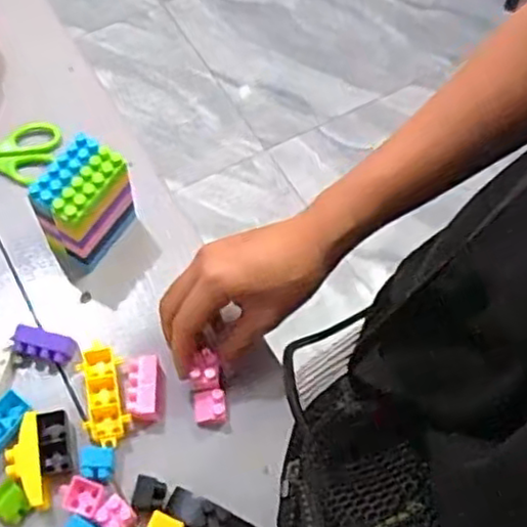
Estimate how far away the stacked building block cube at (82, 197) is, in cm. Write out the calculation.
Edge pixels: (123, 157), (49, 246)
Real span ≈ 8.1 cm
Span in pixels = √((123 - 49)² + (246 - 157)²) = 116 px
Focal length ≈ 690 px
Distance from the camera = focal length · real span / span in pixels = 690 · 8.1 / 116 = 48.2 cm
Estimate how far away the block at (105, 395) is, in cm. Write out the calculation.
Edge pixels: (95, 343), (114, 448)
Real span ≈ 7.0 cm
Span in pixels = √((114 - 95)² + (448 - 343)²) = 107 px
Distance from the camera = focal length · real span / span in pixels = 690 · 7.0 / 107 = 45.1 cm
